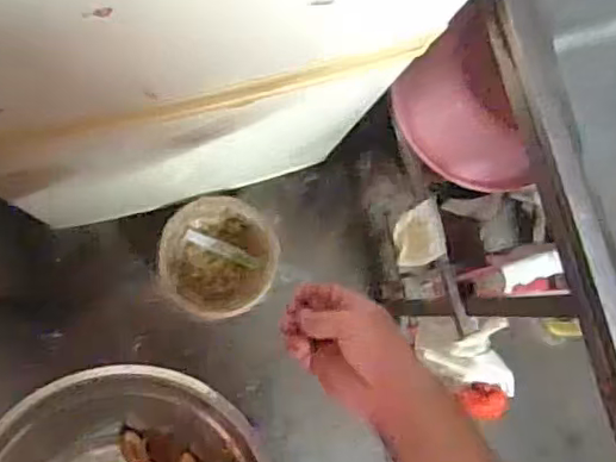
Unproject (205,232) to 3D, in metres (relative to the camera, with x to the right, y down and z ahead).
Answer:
(-0.204, 0.004, 1.360)

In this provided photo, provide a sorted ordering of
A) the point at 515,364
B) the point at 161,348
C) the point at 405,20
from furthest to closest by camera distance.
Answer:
the point at 515,364
the point at 161,348
the point at 405,20

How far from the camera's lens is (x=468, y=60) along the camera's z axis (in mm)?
872

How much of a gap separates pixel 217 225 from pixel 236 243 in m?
0.052

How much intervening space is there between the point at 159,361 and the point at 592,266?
918mm

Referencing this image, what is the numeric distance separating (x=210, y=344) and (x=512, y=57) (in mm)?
886

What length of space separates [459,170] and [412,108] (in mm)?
107

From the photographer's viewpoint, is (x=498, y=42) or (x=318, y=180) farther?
(x=318, y=180)

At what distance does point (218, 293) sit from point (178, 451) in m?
0.776

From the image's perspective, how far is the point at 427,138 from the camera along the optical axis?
94.5 centimetres

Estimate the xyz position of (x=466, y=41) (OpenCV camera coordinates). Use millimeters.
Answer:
(201, -241, 864)

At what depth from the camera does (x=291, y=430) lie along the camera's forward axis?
4.424 feet

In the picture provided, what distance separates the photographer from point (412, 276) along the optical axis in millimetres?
1287

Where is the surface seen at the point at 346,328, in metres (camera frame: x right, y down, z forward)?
(0.030, 0.077, 0.542)

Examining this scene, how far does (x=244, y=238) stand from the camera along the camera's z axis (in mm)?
1380

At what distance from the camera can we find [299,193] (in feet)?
4.550

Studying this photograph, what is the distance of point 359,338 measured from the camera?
21.02 inches

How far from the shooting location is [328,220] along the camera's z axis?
4.571ft

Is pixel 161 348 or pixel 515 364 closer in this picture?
pixel 161 348

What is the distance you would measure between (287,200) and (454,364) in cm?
57.6

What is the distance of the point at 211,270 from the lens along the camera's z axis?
133.9 centimetres

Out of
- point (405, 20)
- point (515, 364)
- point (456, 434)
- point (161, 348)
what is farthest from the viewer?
point (515, 364)

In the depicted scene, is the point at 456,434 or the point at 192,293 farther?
the point at 192,293
